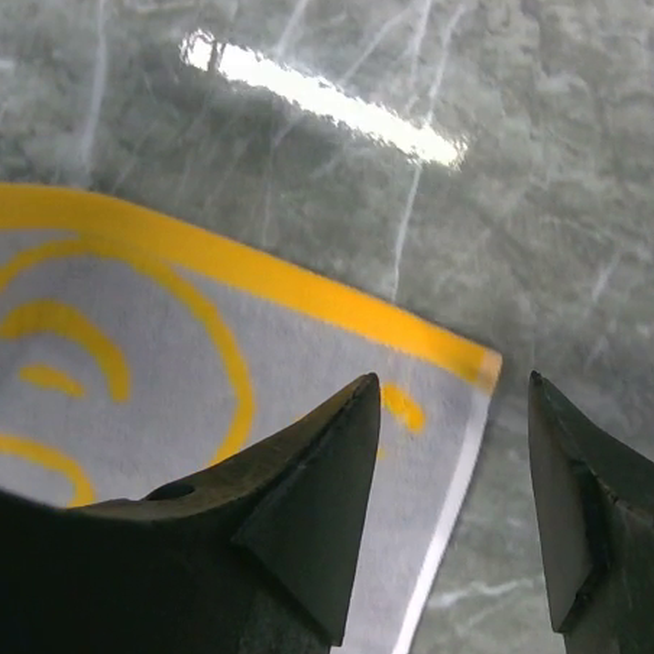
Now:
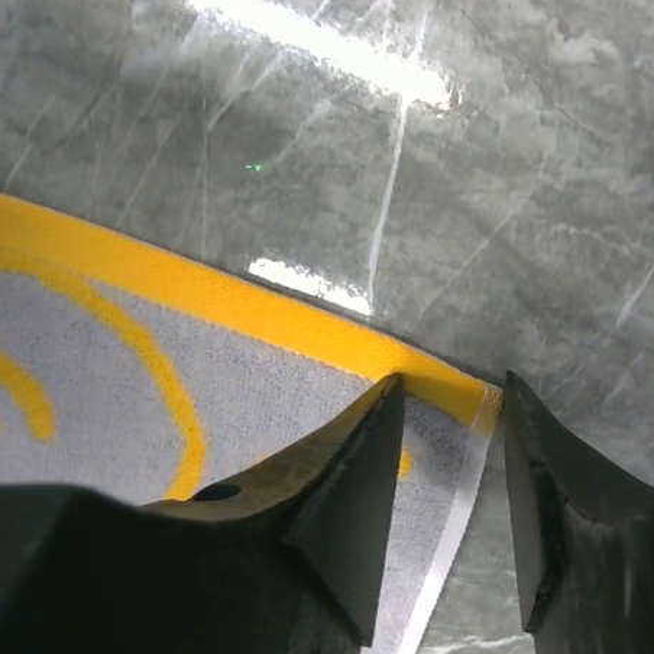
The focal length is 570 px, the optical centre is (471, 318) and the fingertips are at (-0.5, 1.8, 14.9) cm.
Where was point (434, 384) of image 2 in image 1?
[444, 351]
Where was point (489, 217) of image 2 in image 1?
[491, 211]
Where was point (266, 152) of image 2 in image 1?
[319, 162]
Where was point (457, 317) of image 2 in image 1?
[466, 293]
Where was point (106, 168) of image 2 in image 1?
[192, 176]
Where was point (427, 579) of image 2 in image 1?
[437, 528]
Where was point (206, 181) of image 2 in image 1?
[270, 185]
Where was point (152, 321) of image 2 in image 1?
[219, 298]
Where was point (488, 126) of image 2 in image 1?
[490, 141]
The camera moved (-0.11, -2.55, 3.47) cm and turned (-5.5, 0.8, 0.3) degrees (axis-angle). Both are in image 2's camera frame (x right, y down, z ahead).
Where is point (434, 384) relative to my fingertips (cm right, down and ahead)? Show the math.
Same point in image 1: (444, 351)
Lens distortion: small
With the camera's turn undone = (444, 351) rotated by (5.5, -0.8, -0.3) degrees = (436, 296)
Parallax in y = 296 - 384 = -88 px
Pixels from centre = 296 - 318 = -22 px
Depth = (focal length * move down - pixels from centre * move ahead) / parallax = (570 * (-2.55) - (-22) * 3.47) / (-88) = (-1453.5 - (-76.34)) / (-88) = -1377.16 / (-88) = 15.6 cm
Right of the camera = (x - centre x) * depth / focal length = (434 - 471) * 15.6 / 570 = -1.0 cm
Down from the camera = (y - centre y) * depth / focal length = (384 - 318) * 15.6 / 570 = 1.8 cm
Offset = (right, down, depth) - fingertips = (-1.0, 1.8, 15.6) - (-0.5, 1.8, 14.9) = (-0.5, 0.0, 0.7) cm
Would closing now pinch that exact spot? yes
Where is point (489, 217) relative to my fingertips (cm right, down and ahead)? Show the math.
Same point in image 1: (491, 211)
Lens distortion: small
With the camera's turn undone = (491, 211) rotated by (5.5, -0.8, -0.3) degrees = (483, 153)
Parallax in y = 153 - 217 = -64 px
Pixels from centre = 153 - 318 = -165 px
Depth = (focal length * move down - pixels from centre * move ahead) / parallax = (570 * (-2.55) - (-165) * 3.47) / (-64) = (-1453.5 - (-572.55)) / (-64) = -880.95 / (-64) = 13.8 cm
Right of the camera = (x - centre x) * depth / focal length = (489 - 471) * 13.8 / 570 = 0.4 cm
Down from the camera = (y - centre y) * depth / focal length = (217 - 318) * 13.8 / 570 = -2.4 cm
Offset = (right, down, depth) - fingertips = (0.4, -2.4, 13.8) - (-0.5, 1.8, 14.9) = (0.9, -4.2, -1.1) cm
Would closing now pinch that exact spot? no
